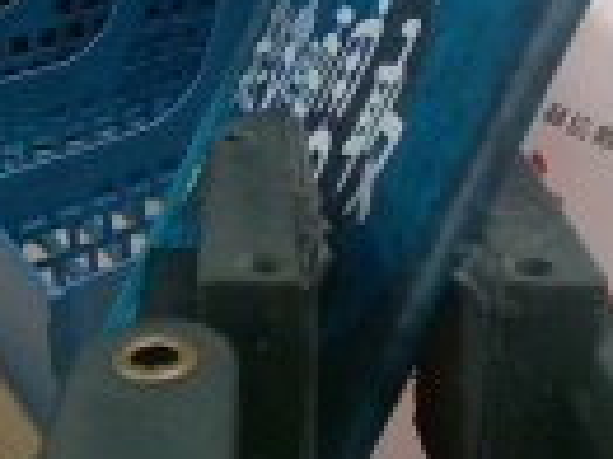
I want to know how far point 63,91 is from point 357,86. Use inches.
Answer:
15.6
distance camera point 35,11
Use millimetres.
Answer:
569
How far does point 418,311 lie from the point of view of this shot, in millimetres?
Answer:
84
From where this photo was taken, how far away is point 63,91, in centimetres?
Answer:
51.0
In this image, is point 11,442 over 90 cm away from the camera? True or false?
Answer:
False.
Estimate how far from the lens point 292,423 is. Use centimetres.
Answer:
8.3
